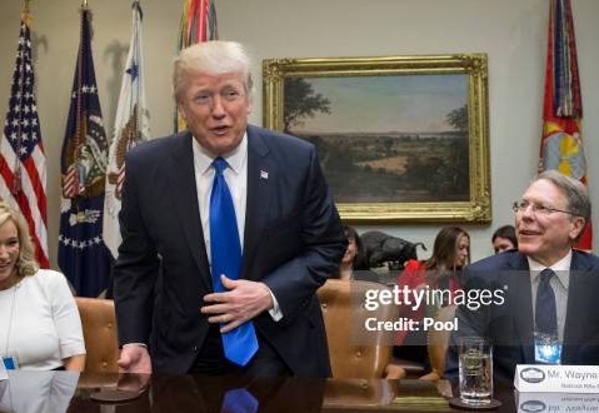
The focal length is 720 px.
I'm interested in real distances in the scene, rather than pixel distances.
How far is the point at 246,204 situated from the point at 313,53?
14.6ft

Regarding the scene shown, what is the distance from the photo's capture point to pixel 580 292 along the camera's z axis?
6.40 feet

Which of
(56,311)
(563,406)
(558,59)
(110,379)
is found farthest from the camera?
(558,59)

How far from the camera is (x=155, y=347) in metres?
2.11

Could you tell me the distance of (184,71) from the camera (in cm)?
199

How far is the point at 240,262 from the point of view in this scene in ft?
6.59

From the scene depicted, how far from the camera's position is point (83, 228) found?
19.3 ft

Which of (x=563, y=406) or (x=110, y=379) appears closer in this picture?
(x=563, y=406)

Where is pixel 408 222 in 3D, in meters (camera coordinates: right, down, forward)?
(0.90, 0.13, 6.02)

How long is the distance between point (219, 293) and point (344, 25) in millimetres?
4812

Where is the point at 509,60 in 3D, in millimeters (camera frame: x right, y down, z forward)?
(1751, -1214, 6094)

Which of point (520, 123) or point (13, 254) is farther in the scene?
point (520, 123)

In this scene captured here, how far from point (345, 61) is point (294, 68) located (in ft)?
1.44

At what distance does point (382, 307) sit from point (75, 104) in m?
4.79

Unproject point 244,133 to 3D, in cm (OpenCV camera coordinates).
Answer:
(-16, -21, 210)

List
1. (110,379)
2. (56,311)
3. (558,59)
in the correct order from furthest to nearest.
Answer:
(558,59), (56,311), (110,379)

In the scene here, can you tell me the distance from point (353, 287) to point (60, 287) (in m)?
1.31

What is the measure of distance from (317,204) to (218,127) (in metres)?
0.39

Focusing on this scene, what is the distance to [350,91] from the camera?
617 centimetres

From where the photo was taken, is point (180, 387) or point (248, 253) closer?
point (180, 387)

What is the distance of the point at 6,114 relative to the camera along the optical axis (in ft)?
19.8

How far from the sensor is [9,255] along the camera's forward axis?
2.85m

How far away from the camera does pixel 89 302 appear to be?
2.95m
